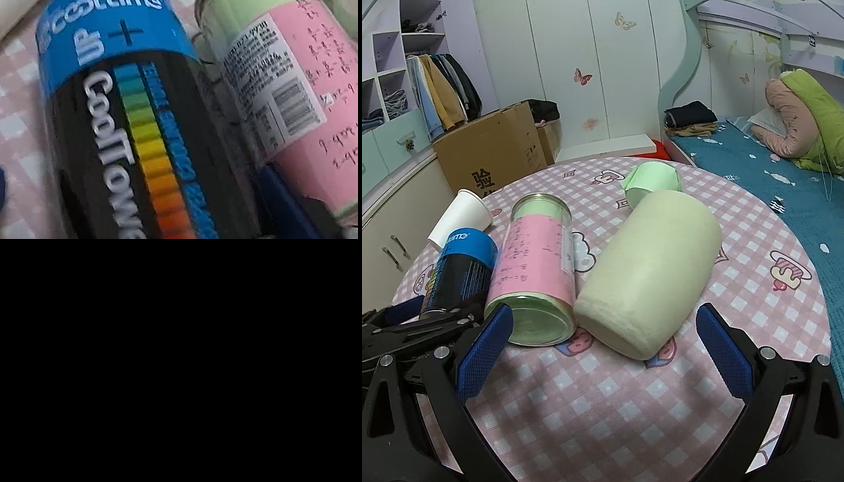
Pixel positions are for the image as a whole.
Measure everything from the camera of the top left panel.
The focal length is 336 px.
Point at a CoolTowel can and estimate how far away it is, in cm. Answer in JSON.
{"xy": [130, 130], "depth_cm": 8.9}
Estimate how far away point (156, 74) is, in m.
0.100
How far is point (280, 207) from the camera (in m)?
0.092
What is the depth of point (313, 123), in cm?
10.4
